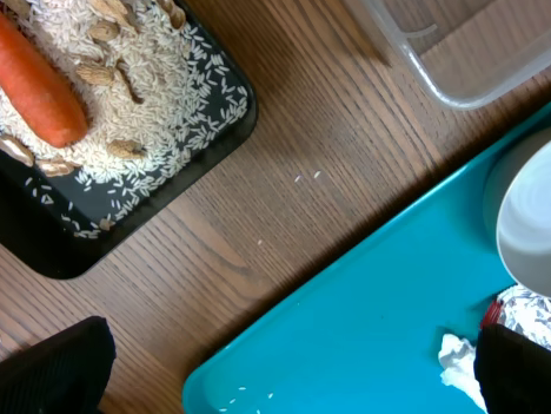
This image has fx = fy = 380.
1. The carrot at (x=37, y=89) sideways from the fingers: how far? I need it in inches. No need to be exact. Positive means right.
-6
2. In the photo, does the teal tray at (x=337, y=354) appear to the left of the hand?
no
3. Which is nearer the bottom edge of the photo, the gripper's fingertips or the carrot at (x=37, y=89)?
the gripper's fingertips
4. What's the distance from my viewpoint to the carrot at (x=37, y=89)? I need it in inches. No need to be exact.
8
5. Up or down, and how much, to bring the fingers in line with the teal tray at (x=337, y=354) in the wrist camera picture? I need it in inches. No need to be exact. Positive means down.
7
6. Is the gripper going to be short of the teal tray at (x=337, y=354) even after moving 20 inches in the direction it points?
no
